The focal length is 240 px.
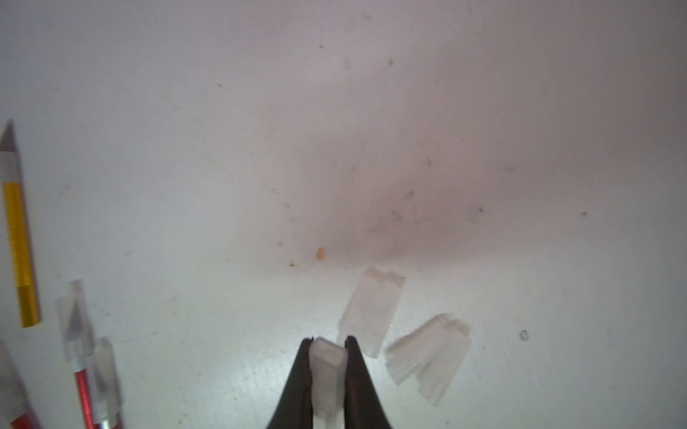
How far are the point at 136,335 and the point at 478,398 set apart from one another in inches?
8.85

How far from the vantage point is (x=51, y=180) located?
0.556ft

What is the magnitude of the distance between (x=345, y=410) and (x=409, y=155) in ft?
0.402

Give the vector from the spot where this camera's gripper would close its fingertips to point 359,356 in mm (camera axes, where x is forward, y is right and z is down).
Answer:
(-14, 9, -6)

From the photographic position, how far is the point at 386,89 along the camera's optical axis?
14.6 cm

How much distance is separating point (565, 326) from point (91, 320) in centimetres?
30.5

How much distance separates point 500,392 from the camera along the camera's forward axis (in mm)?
143

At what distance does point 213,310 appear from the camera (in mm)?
160

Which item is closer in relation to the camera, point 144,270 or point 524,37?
point 524,37

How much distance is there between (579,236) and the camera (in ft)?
0.449

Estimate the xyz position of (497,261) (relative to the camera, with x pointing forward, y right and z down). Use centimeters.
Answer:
(14.2, 9.8, 2.6)

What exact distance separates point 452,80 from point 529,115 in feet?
0.157

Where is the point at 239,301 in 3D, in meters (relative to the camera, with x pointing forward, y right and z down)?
(0.158, -0.061, 0.054)

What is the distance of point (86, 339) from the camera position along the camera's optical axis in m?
0.168

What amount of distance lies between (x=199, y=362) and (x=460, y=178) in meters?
0.201

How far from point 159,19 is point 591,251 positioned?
0.299 meters

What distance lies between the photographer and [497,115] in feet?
0.460

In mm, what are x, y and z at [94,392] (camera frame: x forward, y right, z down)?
(166, -164, 115)

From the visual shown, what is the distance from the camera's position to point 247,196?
0.156m

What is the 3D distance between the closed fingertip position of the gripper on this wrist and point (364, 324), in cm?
6.0

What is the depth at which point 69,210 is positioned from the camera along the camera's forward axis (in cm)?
16.9

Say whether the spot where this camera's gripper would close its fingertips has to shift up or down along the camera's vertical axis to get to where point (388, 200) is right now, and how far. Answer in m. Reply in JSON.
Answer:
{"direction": "up", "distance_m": 0.058}

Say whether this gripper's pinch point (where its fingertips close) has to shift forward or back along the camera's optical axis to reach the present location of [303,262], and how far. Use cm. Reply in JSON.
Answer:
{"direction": "forward", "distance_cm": 5.8}

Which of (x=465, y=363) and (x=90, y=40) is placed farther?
(x=90, y=40)
